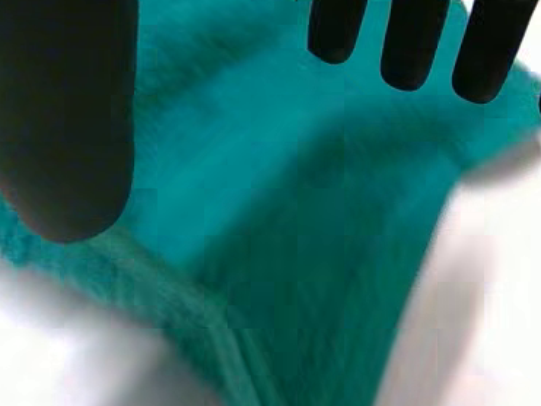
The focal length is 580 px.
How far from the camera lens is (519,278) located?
0.231 metres

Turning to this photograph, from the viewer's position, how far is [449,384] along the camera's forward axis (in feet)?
0.644

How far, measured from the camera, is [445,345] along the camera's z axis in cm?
20.5

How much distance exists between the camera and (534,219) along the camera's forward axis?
253 mm

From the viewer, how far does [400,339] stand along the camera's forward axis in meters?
0.203

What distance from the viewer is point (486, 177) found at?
0.858 feet

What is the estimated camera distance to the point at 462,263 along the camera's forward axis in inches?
9.05

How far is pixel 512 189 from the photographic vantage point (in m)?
0.261
